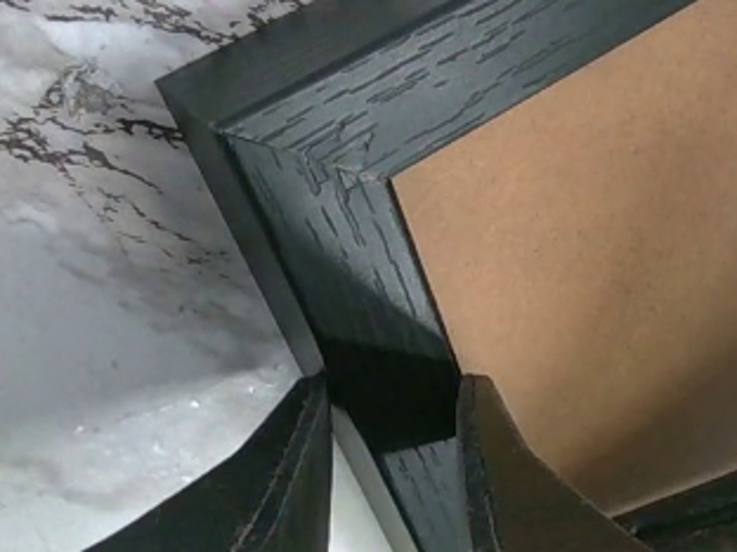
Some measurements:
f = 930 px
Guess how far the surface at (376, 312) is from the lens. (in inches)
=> 5.4in
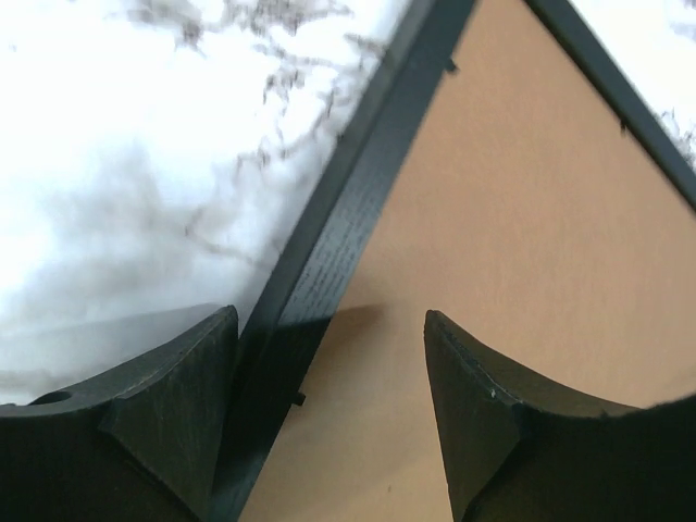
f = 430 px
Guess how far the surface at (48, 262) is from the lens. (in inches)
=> 4.9in
